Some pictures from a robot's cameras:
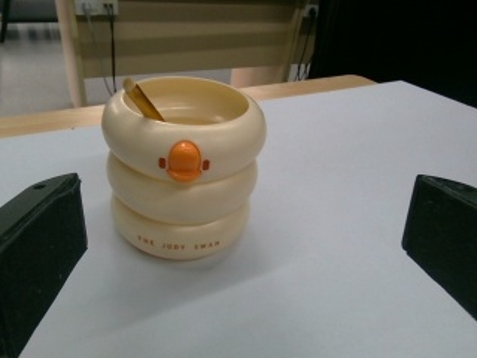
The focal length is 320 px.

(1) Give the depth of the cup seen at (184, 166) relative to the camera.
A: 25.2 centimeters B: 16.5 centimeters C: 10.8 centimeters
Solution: B
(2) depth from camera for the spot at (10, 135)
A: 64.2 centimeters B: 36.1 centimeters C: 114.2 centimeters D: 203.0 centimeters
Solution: B
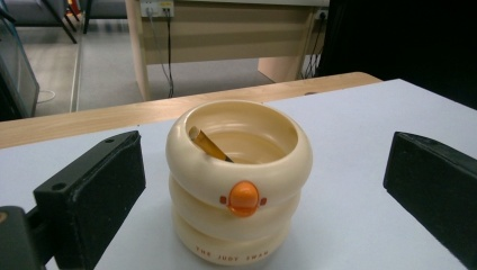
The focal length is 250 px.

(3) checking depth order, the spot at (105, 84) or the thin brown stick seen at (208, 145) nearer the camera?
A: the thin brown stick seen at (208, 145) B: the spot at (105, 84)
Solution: A
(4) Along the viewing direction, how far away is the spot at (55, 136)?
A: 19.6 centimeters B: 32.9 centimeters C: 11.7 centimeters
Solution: B
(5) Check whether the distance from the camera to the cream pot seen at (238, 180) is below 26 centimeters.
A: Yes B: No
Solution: A
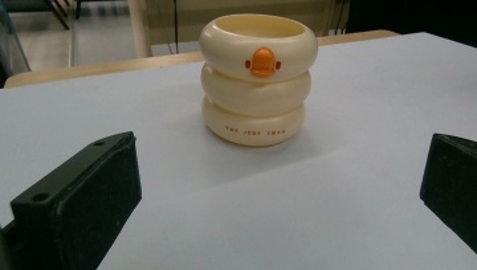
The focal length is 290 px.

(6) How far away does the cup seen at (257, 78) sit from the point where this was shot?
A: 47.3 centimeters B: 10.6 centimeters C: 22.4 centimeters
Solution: C
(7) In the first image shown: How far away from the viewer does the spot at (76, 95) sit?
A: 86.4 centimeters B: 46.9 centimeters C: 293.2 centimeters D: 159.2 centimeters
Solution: D
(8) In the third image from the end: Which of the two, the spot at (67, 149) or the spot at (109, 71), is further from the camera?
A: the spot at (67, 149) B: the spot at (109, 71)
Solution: B
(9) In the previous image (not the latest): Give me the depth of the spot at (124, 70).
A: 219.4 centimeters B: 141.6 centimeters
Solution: A
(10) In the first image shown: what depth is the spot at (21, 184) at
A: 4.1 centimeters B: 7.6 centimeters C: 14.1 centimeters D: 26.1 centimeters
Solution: D
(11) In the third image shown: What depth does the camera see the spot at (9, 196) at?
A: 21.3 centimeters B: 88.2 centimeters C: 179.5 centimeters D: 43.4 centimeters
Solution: A
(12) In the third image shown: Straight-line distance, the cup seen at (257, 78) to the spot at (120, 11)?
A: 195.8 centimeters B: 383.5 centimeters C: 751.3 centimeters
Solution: B
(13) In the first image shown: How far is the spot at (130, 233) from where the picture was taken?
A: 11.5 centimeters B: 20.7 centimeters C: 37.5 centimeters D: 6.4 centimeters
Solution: B
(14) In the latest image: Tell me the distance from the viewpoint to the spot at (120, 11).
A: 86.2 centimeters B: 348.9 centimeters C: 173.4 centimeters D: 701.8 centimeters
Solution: B
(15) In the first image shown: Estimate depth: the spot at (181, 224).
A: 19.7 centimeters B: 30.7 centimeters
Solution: A
